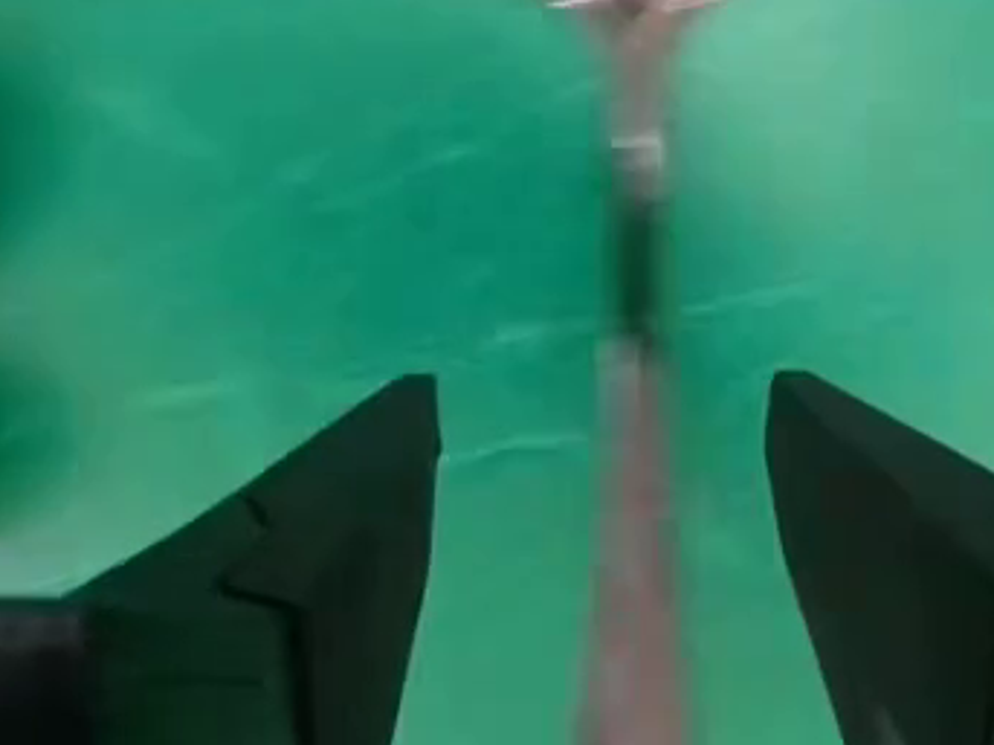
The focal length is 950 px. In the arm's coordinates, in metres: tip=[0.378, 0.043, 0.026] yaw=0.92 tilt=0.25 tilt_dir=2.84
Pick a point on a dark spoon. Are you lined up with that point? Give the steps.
Dark spoon: pixel (639, 76)
Going straight down, the gripper lands at: (597, 353)
Offset right in the image: about 0.006 m
Offset up in the image: about 0.041 m
Image right, in the arm's axes = (cos(yaw), sin(yaw)) = (cos(0.92), sin(0.92)) = (0.606, 0.796)
Image up, in the arm's axes = (-sin(yaw), cos(yaw)) = (-0.796, 0.606)
Move = offset right * image right + offset up * image up = 0.006 * (0.606, 0.796) + 0.041 * (-0.796, 0.606) = (-0.029, 0.030) m
Target = tip + move = (0.378, 0.043) + (-0.029, 0.030) = (0.349, 0.073) m
Distance to move = sqrt((-0.029)^2 + 0.030^2) = 0.042 m
Lined up (within 0.02 m)? 0.042 >= 0.02, so no
